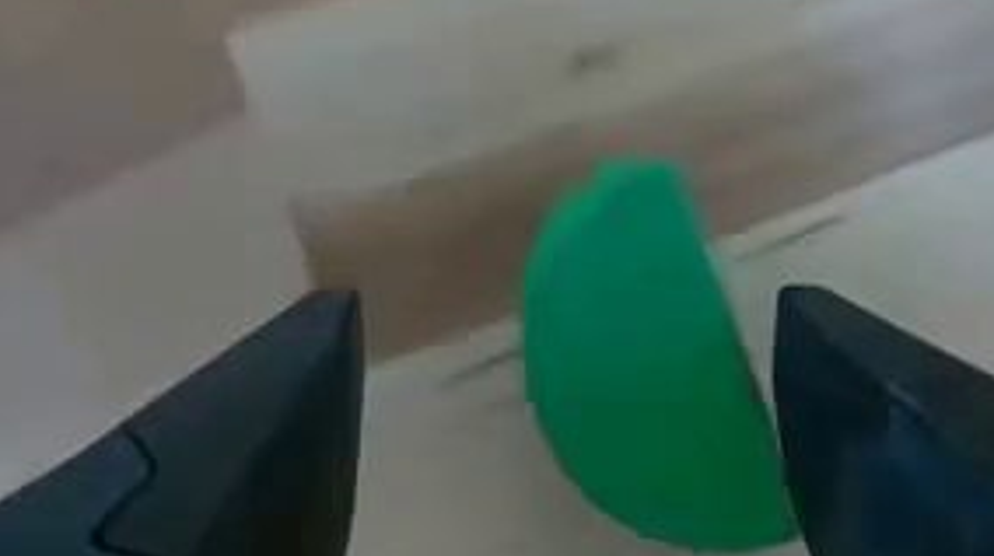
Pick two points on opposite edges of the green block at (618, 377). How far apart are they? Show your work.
Physical size ≈ 2.2 cm
Endpoints: (529, 408), (741, 336)
Size in pixels = √((741 - 529)² + (408 - 336)²) = 224 px
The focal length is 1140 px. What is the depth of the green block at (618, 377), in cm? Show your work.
Distance = focal length · physical size / size in pixels = 1140 · 2.2 / 224 = 11.2 cm
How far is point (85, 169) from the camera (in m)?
0.143
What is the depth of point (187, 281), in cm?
14.3
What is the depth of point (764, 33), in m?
0.143
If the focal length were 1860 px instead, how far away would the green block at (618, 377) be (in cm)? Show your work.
Distance = focal length · physical size / size in pixels = 1860 · 2.2 / 224 = 18.3 cm
